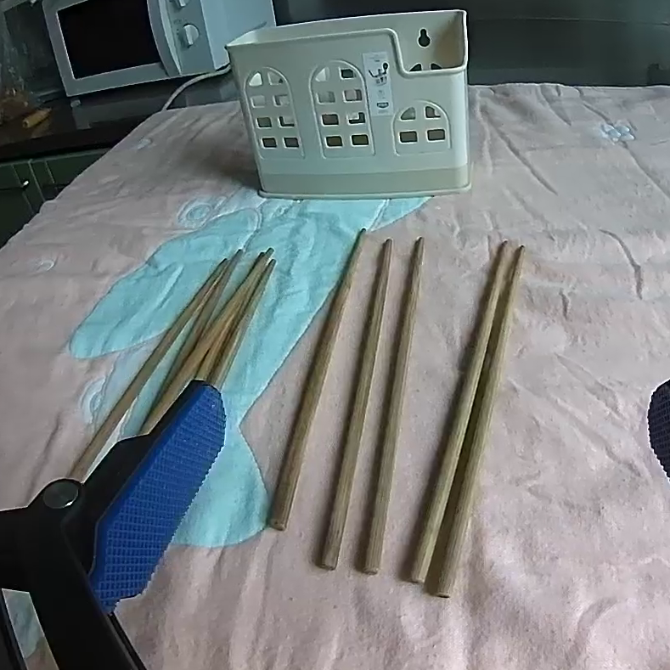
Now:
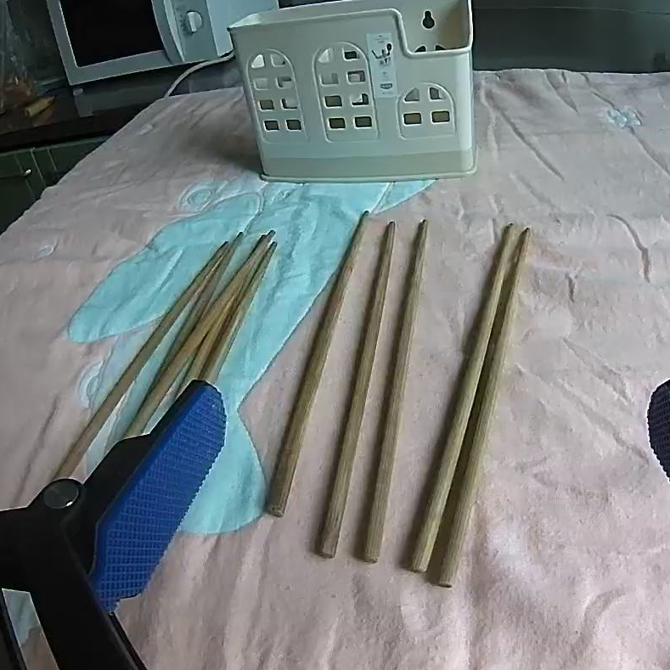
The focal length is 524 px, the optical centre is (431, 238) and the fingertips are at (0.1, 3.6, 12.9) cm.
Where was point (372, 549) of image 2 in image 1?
[372, 561]
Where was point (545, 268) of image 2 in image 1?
[539, 285]
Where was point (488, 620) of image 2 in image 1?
[485, 629]
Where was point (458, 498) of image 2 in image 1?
[456, 510]
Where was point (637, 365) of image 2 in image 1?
[628, 380]
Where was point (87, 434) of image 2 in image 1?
[90, 449]
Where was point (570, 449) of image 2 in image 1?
[563, 463]
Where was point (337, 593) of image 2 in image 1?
[338, 603]
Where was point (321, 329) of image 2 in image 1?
[320, 346]
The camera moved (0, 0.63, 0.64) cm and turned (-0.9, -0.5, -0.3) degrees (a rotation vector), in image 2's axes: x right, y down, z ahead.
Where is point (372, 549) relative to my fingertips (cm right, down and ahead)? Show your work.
Same point in image 1: (372, 561)
Lens distortion: too large to triangulate
Depth ≈ 19.0 cm
Right of the camera ≈ -2.5 cm
Down from the camera ≈ 13.0 cm
Offset = (right, down, depth) - fingertips = (-2.5, 13.0, 19.0) - (0.1, 3.6, 12.9) = (-2.6, 9.4, 6.1) cm
Would the fingertips close on that exact spot? no
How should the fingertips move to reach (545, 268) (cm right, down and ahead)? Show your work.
Same point in image 1: (539, 285)
Lens distortion: small
Without the rotation = (539, 285) rotated by (0.9, 0.5, 0.3) degrees = (543, 277)
Disparity in y = 277 - 268 = 9 px, too small to triangulate
Depth ≈ 33.0 cm
Right of the camera ≈ 7.3 cm
Down from the camera ≈ 2.0 cm
Offset = (right, down, depth) - fingertips = (7.3, 2.0, 33.0) - (0.1, 3.6, 12.9) = (7.2, -1.6, 20.1) cm
Would the fingertips close on that exact spot? no
